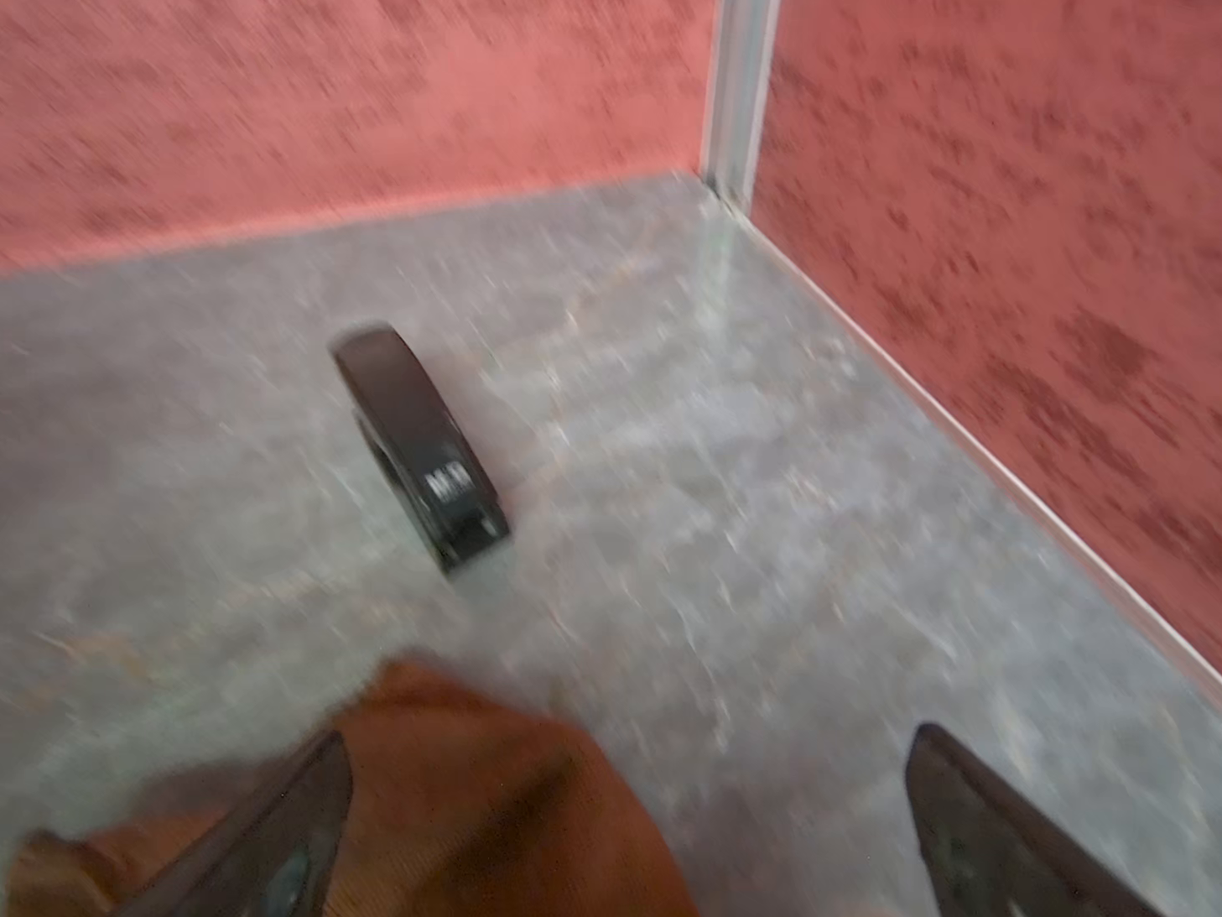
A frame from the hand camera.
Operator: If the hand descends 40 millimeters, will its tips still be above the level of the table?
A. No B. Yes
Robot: B
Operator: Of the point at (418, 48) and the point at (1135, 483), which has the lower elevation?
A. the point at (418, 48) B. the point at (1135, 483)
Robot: B
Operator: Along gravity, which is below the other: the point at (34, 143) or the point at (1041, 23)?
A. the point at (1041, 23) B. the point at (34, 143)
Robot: B
